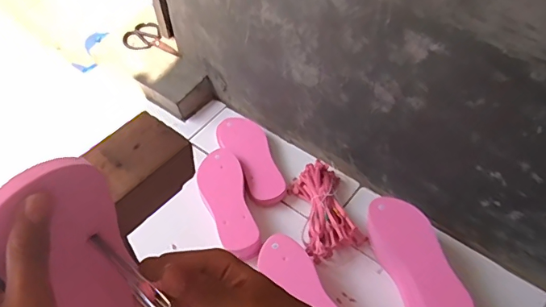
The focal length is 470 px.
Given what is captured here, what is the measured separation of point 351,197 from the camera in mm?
962

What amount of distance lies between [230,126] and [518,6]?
63.2cm

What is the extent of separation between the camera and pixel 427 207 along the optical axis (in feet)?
2.913

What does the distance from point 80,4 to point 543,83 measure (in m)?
1.451

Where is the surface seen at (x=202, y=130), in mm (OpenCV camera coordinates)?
(-170, -53, 1124)

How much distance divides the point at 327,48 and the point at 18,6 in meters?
1.329

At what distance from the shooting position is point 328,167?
1.012 meters

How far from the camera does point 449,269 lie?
2.465 feet

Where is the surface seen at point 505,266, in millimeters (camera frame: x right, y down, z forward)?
(418, 204, 841)

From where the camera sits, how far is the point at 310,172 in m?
0.951

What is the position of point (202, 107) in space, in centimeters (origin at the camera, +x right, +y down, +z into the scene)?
(-16.9, -10.9, 113.2)

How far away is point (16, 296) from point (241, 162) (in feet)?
2.510

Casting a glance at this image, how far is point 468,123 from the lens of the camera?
718 mm

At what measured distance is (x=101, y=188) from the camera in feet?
0.925

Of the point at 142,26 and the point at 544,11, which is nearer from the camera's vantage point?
the point at 544,11

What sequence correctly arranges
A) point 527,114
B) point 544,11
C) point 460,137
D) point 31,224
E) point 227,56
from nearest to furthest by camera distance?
point 31,224
point 544,11
point 527,114
point 460,137
point 227,56

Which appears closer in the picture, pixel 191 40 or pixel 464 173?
pixel 464 173

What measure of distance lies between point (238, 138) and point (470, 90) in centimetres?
49.7

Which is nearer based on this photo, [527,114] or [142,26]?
[527,114]

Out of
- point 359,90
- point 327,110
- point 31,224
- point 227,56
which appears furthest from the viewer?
point 227,56

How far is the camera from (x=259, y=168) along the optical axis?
38.55 inches

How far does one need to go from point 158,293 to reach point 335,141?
28.88 inches

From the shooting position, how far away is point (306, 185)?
959 millimetres
